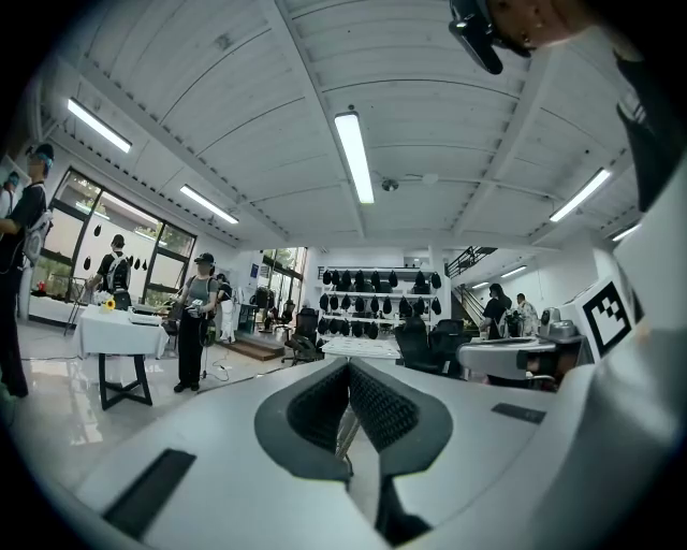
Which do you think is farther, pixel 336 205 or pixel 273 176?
pixel 336 205

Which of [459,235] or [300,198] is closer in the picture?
[300,198]

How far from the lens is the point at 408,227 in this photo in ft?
10.219

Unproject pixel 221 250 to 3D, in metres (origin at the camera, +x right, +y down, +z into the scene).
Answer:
(-3.450, -0.732, 3.830)

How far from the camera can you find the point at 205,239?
3.374 metres

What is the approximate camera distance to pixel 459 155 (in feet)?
4.587

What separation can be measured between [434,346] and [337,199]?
2.531 m

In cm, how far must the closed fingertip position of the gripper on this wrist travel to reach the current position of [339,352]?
116.5

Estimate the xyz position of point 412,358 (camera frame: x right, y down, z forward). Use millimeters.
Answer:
(710, 868, 1561)

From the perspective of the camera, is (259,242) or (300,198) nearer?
(300,198)

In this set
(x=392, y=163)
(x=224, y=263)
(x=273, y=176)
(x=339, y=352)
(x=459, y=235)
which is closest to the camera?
(x=339, y=352)

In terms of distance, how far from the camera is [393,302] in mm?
2661

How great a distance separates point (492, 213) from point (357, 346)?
3.122 metres

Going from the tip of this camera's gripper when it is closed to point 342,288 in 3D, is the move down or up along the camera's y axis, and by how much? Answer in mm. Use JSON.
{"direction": "down", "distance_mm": 141}

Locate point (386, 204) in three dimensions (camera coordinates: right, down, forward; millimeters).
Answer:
(679, -1213, 2537)

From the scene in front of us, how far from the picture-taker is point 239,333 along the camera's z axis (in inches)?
146.47

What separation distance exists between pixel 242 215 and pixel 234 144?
6.070 ft

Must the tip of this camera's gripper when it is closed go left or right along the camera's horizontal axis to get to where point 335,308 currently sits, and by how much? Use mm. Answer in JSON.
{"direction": "left", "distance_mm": 187}

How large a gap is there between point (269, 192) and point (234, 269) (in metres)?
2.966

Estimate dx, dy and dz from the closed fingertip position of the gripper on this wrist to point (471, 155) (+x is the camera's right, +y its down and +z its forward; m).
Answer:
(1.457, -1.481, 1.233)

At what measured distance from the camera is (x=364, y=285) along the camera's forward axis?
276.5cm

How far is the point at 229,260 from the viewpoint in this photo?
405.8cm

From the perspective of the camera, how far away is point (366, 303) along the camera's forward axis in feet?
8.701

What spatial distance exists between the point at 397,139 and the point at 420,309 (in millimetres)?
2280

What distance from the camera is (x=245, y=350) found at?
285.1 cm

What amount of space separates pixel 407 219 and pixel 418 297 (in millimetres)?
1478

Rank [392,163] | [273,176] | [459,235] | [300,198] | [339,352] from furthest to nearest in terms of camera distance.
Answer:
[459,235] > [300,198] > [273,176] > [392,163] > [339,352]
